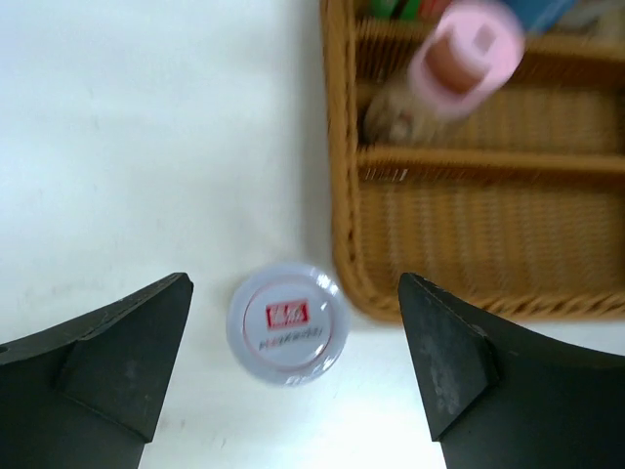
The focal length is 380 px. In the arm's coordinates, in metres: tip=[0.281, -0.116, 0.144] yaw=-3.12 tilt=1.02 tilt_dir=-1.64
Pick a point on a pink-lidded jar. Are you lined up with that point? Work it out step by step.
Pink-lidded jar: pixel (472, 53)
Where the gripper would land, going straight down: (284, 284)
Error right in the picture ≈ 0.092 m
Error up in the picture ≈ 0.114 m
Picture right, in the arm's axes = (cos(yaw), sin(yaw)) = (cos(-3.12), sin(-3.12)) = (-1.000, -0.022)
Picture up, in the arm's axes = (-sin(yaw), cos(yaw)) = (0.022, -1.000)
Move = error right * picture right + error up * picture up = 0.092 * (-1.000, -0.022) + 0.114 * (0.022, -1.000) = (-0.089, -0.116) m
Target = tip + move = (0.281, -0.116) + (-0.089, -0.116) = (0.192, -0.232) m
Distance to move = sqrt((-0.089)^2 + (-0.116)^2) = 0.146 m
Lined up (within 0.02 m)? 0.146 >= 0.02, so no
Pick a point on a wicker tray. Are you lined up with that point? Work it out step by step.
Wicker tray: pixel (506, 215)
Where the gripper would land, going straight down: (284, 284)
Error right in the picture ≈ 0.184 m
Error up in the picture ≈ 0.054 m
Picture right, in the arm's axes = (cos(yaw), sin(yaw)) = (cos(-3.12), sin(-3.12)) = (-1.000, -0.022)
Picture up, in the arm's axes = (-sin(yaw), cos(yaw)) = (0.022, -1.000)
Move = error right * picture right + error up * picture up = 0.184 * (-1.000, -0.022) + 0.054 * (0.022, -1.000) = (-0.183, -0.058) m
Target = tip + move = (0.281, -0.116) + (-0.183, -0.058) = (0.098, -0.174) m
Distance to move = sqrt((-0.183)^2 + (-0.058)^2) = 0.192 m
Lined up (within 0.02 m)? 0.192 >= 0.02, so no
